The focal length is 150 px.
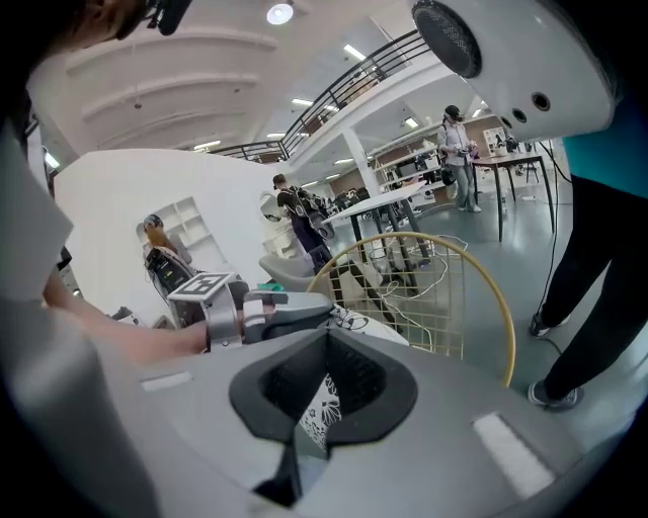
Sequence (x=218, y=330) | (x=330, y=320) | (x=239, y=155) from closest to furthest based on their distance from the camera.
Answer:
(x=218, y=330)
(x=330, y=320)
(x=239, y=155)

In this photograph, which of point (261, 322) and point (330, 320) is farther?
point (330, 320)

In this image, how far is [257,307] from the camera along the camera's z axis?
144 millimetres

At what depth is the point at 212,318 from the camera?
104 millimetres

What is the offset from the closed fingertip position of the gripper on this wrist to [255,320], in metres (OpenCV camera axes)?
(-0.061, 0.008, 0.025)

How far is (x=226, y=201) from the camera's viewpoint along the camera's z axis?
2040 mm

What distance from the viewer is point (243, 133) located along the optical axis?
5.059 m

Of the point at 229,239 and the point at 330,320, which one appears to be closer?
the point at 330,320

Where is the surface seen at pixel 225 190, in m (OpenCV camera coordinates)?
(-1.595, -1.029, 2.041)

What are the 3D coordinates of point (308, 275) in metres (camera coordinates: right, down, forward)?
(-0.119, 0.127, 0.975)

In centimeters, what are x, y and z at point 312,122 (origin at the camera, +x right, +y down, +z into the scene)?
(-41.7, -386.3, 359.6)

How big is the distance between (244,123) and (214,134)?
1392 mm

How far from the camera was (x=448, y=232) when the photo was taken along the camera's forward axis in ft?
5.309

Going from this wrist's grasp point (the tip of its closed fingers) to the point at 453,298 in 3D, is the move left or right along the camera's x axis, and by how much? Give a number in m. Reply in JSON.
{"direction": "right", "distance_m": 0.861}

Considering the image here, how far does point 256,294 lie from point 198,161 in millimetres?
2924

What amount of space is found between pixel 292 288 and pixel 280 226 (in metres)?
2.102

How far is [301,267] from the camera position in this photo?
36.67 inches

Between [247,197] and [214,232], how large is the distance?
2.677 feet

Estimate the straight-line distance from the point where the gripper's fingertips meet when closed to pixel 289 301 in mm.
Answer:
63

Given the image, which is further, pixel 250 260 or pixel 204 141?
pixel 204 141

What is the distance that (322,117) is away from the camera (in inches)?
132.64

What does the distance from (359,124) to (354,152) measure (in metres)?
0.733

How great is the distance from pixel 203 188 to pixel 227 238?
2.791 ft

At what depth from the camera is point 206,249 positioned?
1.774 m

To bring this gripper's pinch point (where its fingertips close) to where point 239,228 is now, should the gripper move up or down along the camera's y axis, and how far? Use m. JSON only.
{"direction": "up", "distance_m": 0.487}

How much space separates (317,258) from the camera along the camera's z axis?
1029mm

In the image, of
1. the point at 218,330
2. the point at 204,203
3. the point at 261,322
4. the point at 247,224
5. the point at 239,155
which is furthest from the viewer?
the point at 239,155
